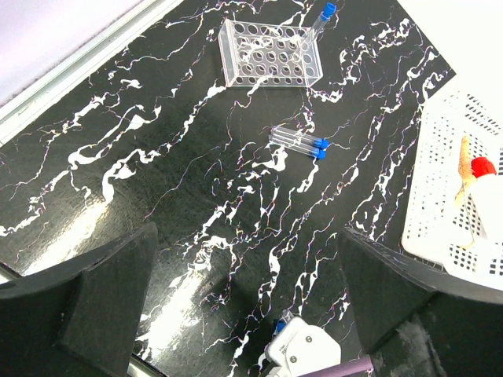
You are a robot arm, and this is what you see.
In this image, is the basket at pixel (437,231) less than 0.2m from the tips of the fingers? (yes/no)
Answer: no
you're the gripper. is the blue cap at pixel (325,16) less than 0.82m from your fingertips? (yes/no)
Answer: yes
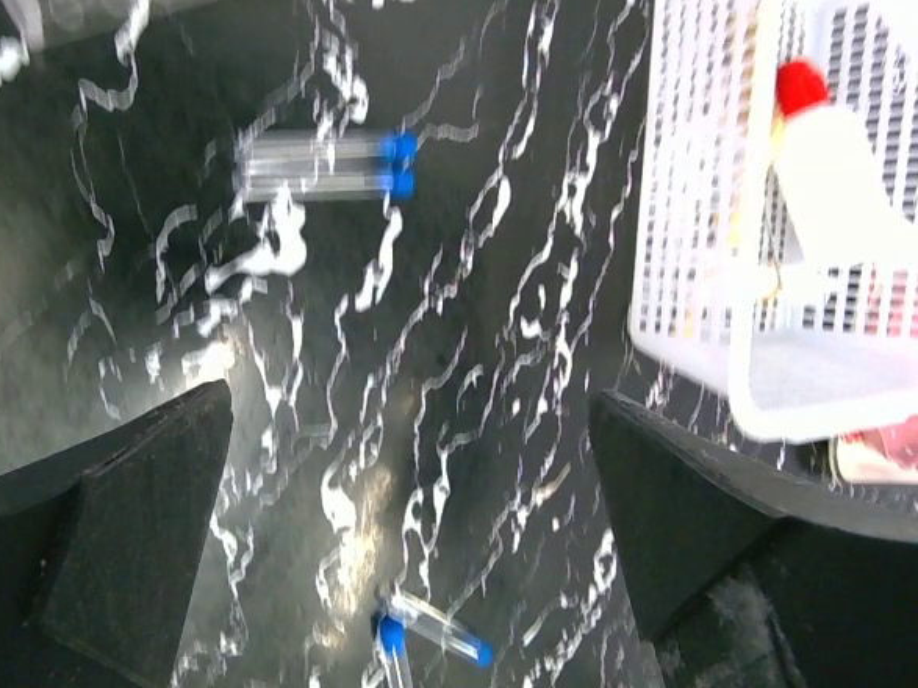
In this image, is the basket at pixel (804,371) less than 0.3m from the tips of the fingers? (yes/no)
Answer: no
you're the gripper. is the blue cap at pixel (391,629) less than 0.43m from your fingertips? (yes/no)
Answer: yes
